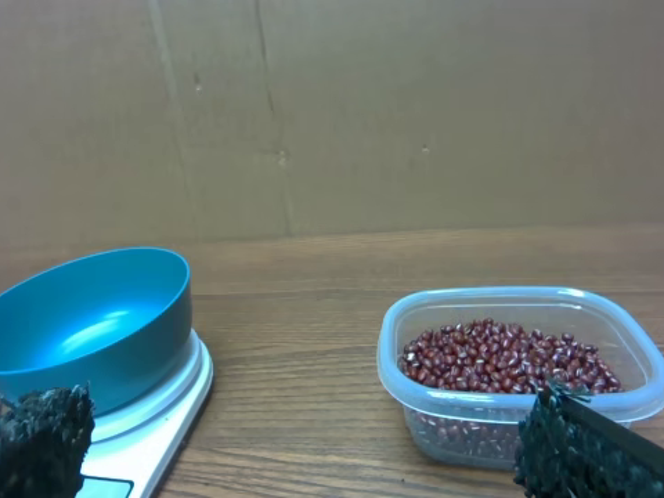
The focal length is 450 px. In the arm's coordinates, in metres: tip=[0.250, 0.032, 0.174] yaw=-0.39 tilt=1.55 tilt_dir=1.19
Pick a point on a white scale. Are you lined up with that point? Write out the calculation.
White scale: at (140, 433)
Going straight down, the gripper lands: below the picture
Gap right in the picture ≈ -0.145 m
Gap up in the picture ≈ 0.156 m
Picture right, in the arm's axes = (cos(yaw), sin(yaw)) = (cos(-0.39), sin(-0.39)) = (0.925, -0.380)
Picture up, in the arm's axes = (-sin(yaw), cos(yaw)) = (0.380, 0.925)
Move = gap right * picture right + gap up * picture up = -0.145 * (0.925, -0.380) + 0.156 * (0.380, 0.925) = (-0.075, 0.199) m
New position = tip + move = (0.250, 0.032) + (-0.075, 0.199) = (0.175, 0.231) m
Distance to move = sqrt((-0.075)^2 + 0.199^2) = 0.213 m
Lined up (within 0.02 m)? 0.213 >= 0.02, so no
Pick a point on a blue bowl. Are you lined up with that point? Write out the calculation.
Blue bowl: at (90, 324)
Going straight down, the gripper lands: below the picture
Gap right in the picture ≈ -0.226 m
Gap up in the picture ≈ 0.265 m
Picture right, in the arm's axes = (cos(yaw), sin(yaw)) = (cos(-0.39), sin(-0.39)) = (0.925, -0.380)
Picture up, in the arm's axes = (-sin(yaw), cos(yaw)) = (0.380, 0.925)
Move = gap right * picture right + gap up * picture up = -0.226 * (0.925, -0.380) + 0.265 * (0.380, 0.925) = (-0.108, 0.331) m
New position = tip + move = (0.250, 0.032) + (-0.108, 0.331) = (0.142, 0.363) m
Distance to move = sqrt((-0.108)^2 + 0.331^2) = 0.348 m
Lined up (within 0.02 m)? 0.348 >= 0.02, so no
